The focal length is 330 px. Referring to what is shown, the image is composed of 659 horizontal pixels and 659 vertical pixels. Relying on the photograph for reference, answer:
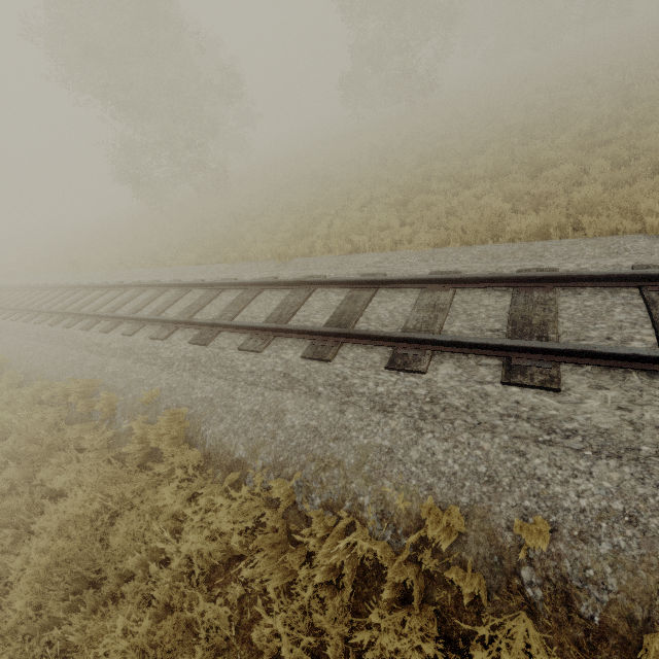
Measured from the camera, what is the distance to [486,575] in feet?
9.11

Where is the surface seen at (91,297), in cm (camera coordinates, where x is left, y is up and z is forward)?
(801, 109, 1107)

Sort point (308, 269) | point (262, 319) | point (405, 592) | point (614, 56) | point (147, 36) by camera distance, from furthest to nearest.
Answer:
point (614, 56) → point (147, 36) → point (308, 269) → point (262, 319) → point (405, 592)

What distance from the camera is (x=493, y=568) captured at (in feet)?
9.07

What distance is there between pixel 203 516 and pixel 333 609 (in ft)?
5.77

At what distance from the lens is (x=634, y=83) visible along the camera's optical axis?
14141 mm

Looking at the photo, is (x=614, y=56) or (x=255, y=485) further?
(x=614, y=56)

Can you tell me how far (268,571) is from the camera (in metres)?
3.18

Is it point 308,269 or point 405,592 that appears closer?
point 405,592

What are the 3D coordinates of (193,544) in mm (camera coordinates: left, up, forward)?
(1452, -2284, 3506)

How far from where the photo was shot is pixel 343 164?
63.4ft

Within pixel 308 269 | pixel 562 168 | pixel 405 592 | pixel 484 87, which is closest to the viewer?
pixel 405 592

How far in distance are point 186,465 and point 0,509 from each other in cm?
302

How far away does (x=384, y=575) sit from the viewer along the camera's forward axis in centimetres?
308

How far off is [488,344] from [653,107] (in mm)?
12906

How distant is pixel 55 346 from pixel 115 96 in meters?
15.3

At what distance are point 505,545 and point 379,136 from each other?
26550mm

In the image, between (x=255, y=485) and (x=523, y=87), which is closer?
(x=255, y=485)

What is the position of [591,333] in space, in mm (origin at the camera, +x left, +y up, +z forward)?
(-3107, -43, 3906)

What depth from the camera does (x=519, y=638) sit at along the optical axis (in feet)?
7.78

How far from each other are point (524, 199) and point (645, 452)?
23.0 ft

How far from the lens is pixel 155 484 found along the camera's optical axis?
4.69m

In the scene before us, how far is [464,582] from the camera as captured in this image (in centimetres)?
272
